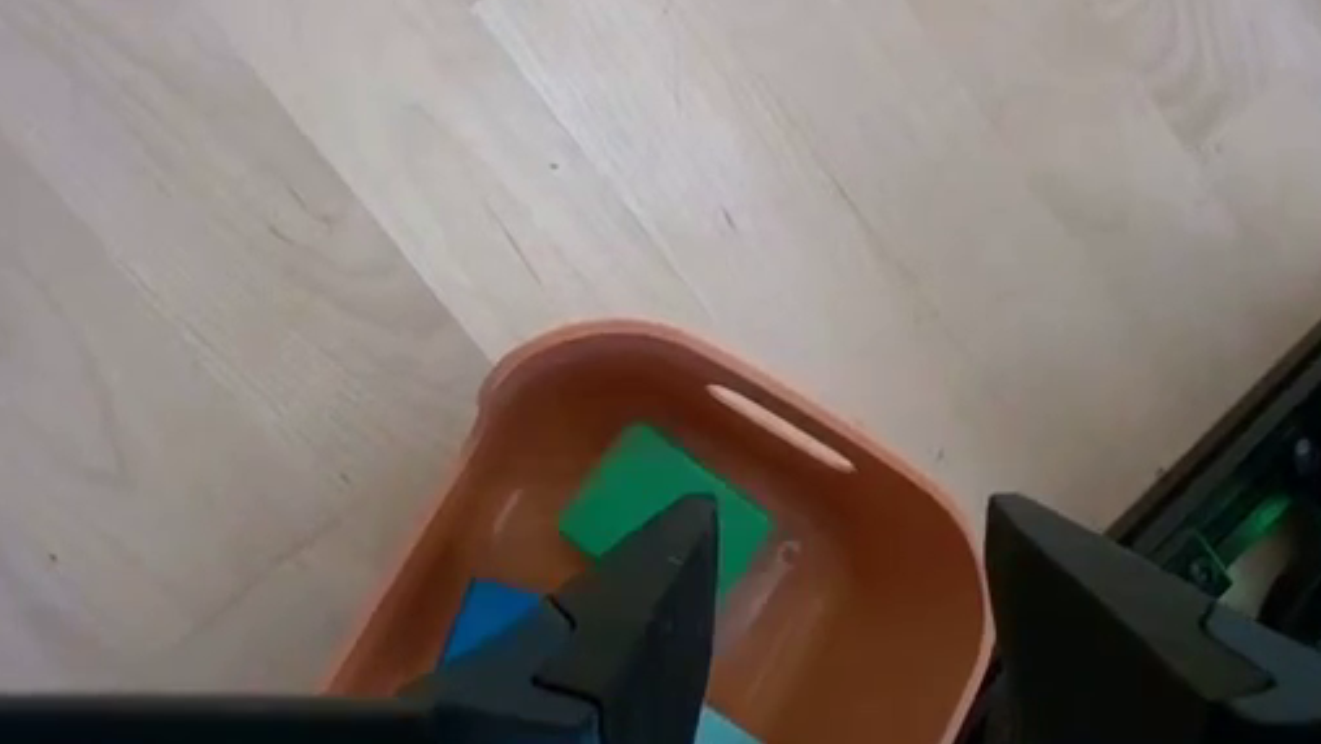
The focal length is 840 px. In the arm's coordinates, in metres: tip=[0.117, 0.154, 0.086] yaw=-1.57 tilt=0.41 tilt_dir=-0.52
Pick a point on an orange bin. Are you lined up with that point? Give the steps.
Orange bin: at (851, 623)
Spot straight below the gripper: (734, 453)
Error right in the picture ≈ 0.027 m
Error up in the picture ≈ -0.040 m
Picture right, in the arm's axes = (cos(yaw), sin(yaw)) = (cos(-1.57), sin(-1.57)) = (0.001, -1.000)
Picture up, in the arm's axes = (-sin(yaw), cos(yaw)) = (1.000, 0.001)
Move = error right × picture right + error up × picture up = 0.027 × (0.001, -1.000) + (-0.040) × (1.000, 0.001) = (-0.040, -0.027) m
New position = tip + move = (0.117, 0.154) + (-0.040, -0.027) = (0.077, 0.127) m
Distance to move = √((-0.040)² + (-0.027)²) = 0.048 m
Lined up (within 0.02 m)? 0.048 ≥ 0.02, so no
